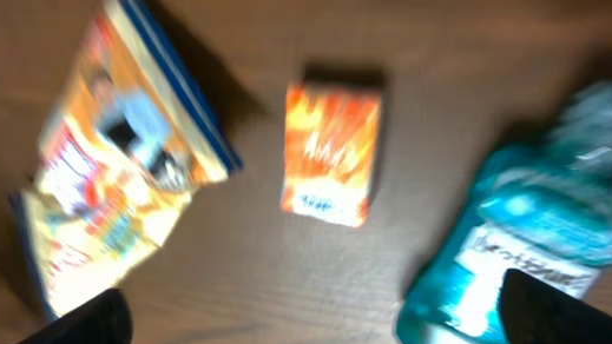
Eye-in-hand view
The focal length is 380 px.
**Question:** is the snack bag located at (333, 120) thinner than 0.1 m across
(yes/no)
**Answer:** Yes.

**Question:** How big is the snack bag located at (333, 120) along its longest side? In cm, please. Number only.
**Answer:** 7.4

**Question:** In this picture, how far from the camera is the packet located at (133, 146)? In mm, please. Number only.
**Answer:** 215

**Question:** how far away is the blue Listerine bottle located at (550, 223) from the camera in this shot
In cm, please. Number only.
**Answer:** 17.2

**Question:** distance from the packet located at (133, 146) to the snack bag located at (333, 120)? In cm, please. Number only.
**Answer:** 11.2

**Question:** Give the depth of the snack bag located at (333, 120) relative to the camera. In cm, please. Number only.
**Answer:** 20.6

